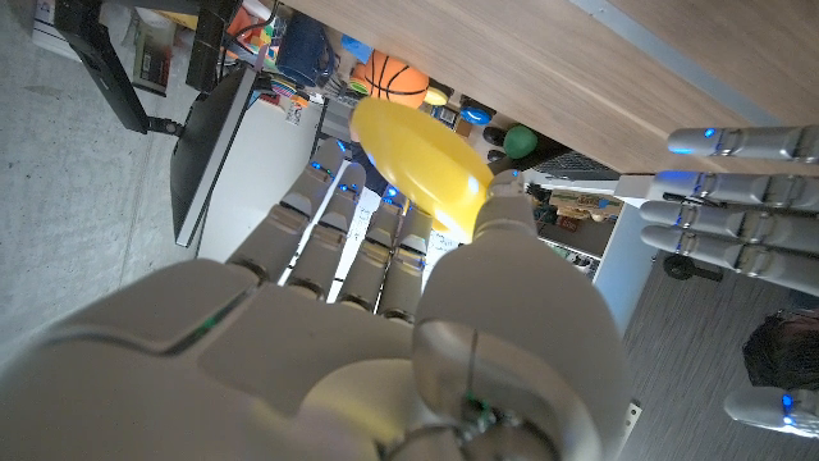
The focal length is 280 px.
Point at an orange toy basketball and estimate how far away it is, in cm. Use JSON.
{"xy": [397, 82], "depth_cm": 46.5}
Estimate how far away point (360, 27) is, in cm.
39.8
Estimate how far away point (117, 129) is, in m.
1.021
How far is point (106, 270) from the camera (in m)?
1.170
